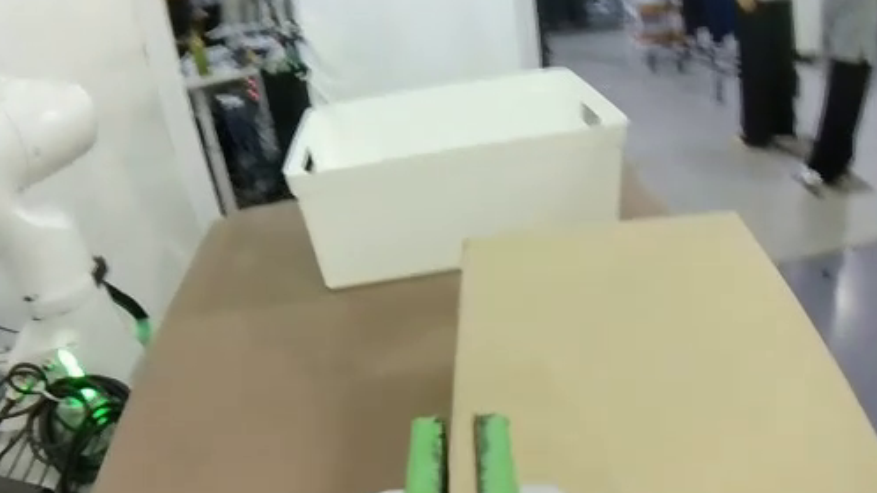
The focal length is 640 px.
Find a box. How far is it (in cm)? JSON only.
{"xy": [407, 175], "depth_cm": 61.9}
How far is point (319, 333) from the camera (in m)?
0.625
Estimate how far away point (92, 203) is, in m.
1.684
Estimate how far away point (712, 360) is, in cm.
32.1
